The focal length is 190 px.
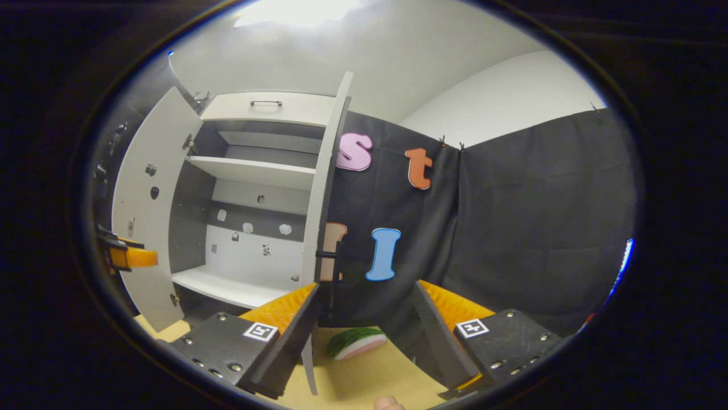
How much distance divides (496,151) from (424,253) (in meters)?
0.797

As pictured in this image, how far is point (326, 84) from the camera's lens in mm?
1505

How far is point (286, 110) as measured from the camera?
443 mm

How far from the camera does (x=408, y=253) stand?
934mm

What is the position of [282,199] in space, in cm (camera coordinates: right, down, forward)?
(-33.3, -4.6, 69.0)

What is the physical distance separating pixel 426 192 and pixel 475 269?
0.565 metres

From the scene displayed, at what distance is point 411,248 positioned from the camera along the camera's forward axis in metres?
0.938

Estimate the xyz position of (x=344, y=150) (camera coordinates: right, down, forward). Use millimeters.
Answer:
(-99, -328, 847)

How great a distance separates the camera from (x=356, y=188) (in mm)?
870

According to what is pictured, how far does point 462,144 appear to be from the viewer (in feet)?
3.767

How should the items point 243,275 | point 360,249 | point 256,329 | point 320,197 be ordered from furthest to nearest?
point 360,249 → point 243,275 → point 320,197 → point 256,329

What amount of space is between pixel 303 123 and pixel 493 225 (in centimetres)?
97.7

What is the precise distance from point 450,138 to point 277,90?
136.0cm

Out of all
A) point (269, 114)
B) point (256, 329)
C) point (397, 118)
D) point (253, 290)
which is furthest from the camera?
point (397, 118)

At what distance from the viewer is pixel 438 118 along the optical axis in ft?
4.898

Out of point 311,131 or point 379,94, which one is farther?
point 379,94

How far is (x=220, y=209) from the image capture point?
1.906 feet

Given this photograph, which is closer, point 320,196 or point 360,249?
point 320,196

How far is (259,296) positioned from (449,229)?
1020 millimetres

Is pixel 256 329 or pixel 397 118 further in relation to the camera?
pixel 397 118

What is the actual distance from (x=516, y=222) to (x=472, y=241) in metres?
0.284

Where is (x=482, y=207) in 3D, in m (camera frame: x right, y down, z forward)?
(0.651, -0.009, 0.860)

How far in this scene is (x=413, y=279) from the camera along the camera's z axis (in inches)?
35.98
